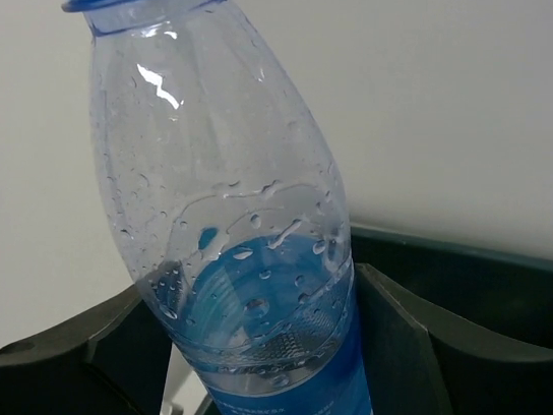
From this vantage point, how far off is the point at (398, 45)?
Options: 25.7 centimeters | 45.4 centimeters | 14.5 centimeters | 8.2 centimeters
45.4 centimeters
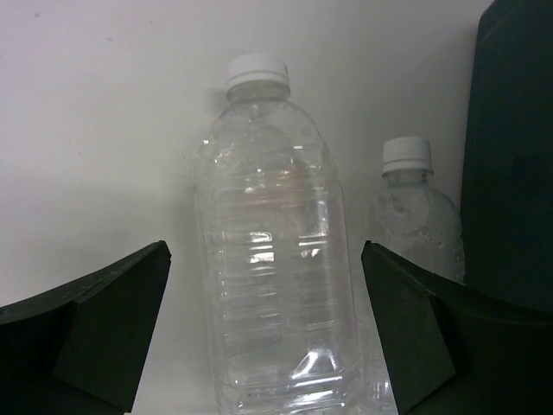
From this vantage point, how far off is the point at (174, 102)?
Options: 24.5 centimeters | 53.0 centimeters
24.5 centimeters
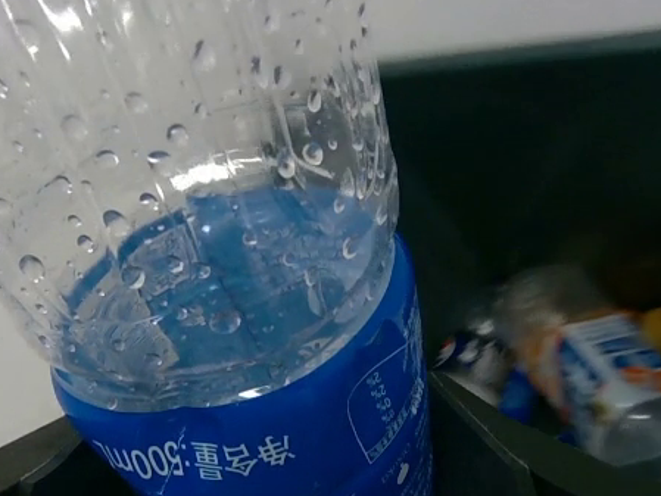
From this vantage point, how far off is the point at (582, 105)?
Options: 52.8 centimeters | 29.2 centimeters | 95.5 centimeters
29.2 centimeters
